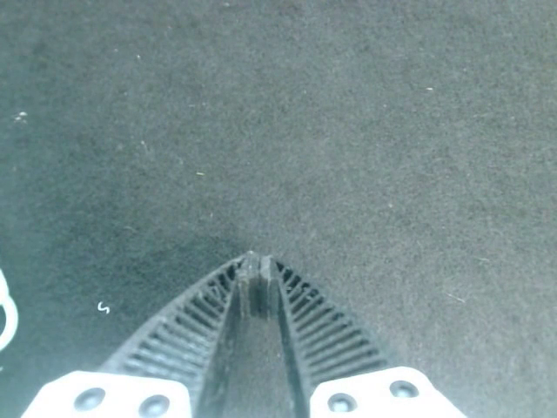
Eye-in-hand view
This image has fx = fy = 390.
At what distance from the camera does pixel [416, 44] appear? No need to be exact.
0.17m
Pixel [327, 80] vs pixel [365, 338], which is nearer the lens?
pixel [365, 338]
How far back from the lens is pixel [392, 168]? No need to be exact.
0.16m
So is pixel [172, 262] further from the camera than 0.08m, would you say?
yes
